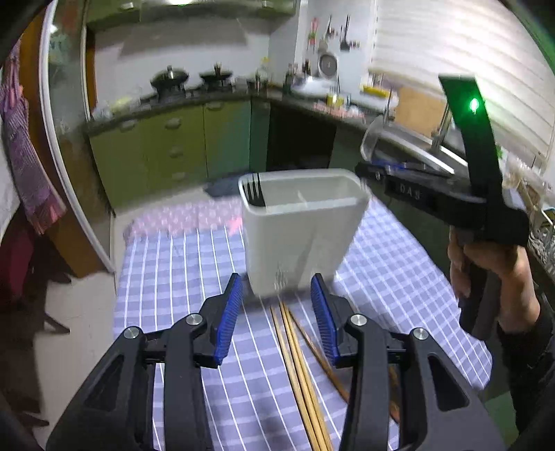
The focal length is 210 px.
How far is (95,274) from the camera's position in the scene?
40.09 inches

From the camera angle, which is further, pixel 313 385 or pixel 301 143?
pixel 301 143

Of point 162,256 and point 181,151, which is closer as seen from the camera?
point 162,256

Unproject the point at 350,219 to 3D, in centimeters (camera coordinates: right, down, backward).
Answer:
(8.7, -0.9, -23.6)

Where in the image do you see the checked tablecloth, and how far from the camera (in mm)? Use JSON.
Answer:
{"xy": [180, 278], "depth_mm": 311}

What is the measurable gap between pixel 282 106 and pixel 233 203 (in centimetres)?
107.5

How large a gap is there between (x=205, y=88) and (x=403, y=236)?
5.990 feet

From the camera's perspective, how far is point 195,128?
141.5 centimetres

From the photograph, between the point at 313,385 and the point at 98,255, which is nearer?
the point at 313,385

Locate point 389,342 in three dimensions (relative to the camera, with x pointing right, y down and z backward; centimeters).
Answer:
(4.5, 4.5, -6.6)

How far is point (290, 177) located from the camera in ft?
0.818

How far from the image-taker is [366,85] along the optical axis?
122.0cm

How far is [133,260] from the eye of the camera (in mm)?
322

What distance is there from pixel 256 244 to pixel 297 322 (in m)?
0.135

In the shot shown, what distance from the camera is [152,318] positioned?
251 mm

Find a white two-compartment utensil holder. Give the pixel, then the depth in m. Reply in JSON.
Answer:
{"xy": [302, 229], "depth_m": 0.222}

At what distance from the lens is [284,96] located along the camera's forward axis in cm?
134.9

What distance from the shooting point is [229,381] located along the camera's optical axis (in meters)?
0.205

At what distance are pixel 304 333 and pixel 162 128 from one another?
1.561 m
